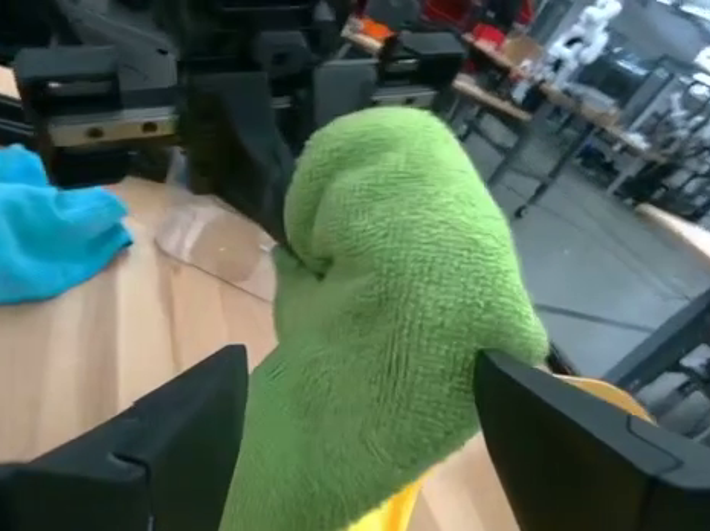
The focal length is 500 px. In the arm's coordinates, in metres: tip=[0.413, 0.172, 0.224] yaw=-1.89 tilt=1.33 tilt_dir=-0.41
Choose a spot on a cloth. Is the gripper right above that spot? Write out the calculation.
Cloth: pixel (399, 305)
Where the gripper would land: (344, 395)
Gap right in the image ~ 0.006 m
Gap up in the image ~ 0.010 m
Image right, in the arm's axes = (cos(yaw), sin(yaw)) = (cos(-1.89), sin(-1.89)) = (-0.314, -0.949)
Image up, in the arm's axes = (-sin(yaw), cos(yaw)) = (0.949, -0.314)
Move = gap right * image right + gap up * image up = 0.006 * (-0.314, -0.949) + 0.010 * (0.949, -0.314) = (0.008, -0.009) m
Goal = tip + move = (0.413, 0.172) + (0.008, -0.009) = (0.421, 0.163) m
Distance to move = sqrt(0.008**2 + (-0.009)**2) = 0.012 m
Lined up (within 0.02 m)? 0.012 < 0.02, so yes
